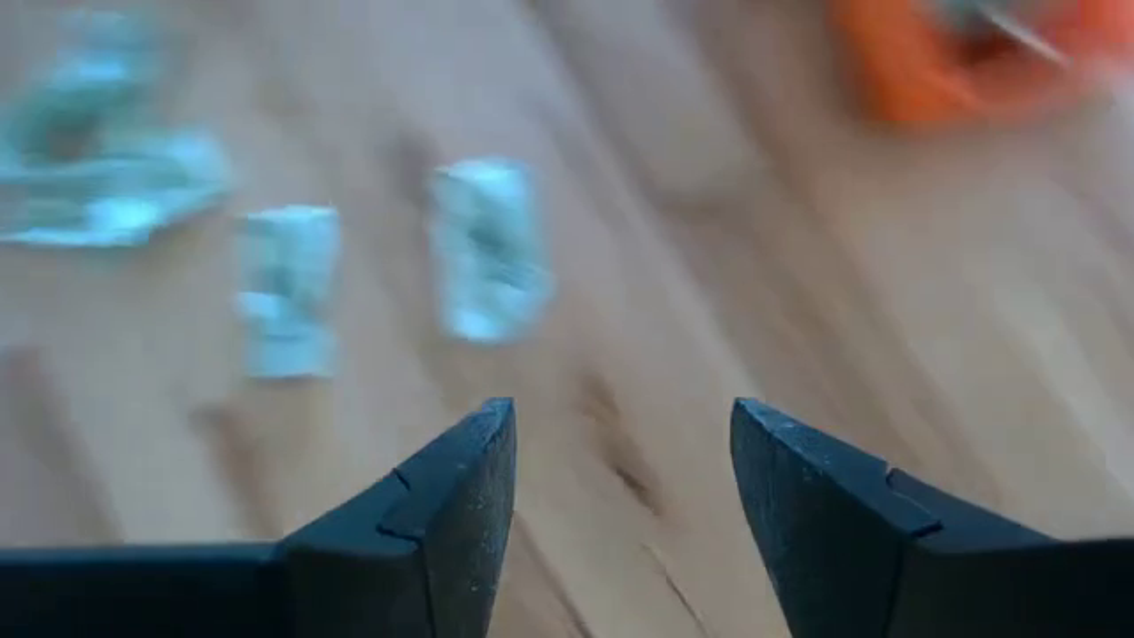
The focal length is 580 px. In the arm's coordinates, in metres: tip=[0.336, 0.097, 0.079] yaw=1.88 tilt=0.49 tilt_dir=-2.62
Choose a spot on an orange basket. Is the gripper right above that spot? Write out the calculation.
Orange basket: at (939, 77)
Going straight down, the gripper lands at: (634, 407)
Offset right in the picture ≈ 0.089 m
Offset up in the picture ≈ 0.095 m
Picture right, in the arm's axes = (cos(yaw), sin(yaw)) = (cos(1.88), sin(1.88)) = (-0.304, 0.953)
Picture up, in the arm's axes = (-sin(yaw), cos(yaw)) = (-0.953, -0.304)
Move = offset right × picture right + offset up × picture up = 0.089 × (-0.304, 0.953) + 0.095 × (-0.953, -0.304) = (-0.118, 0.056) m
Target = tip + move = (0.336, 0.097) + (-0.118, 0.056) = (0.218, 0.153) m
Length of the move = √((-0.118)² + 0.056²) = 0.131 m
Lined up (within 0.02 m)? 0.131 ≥ 0.02, so no
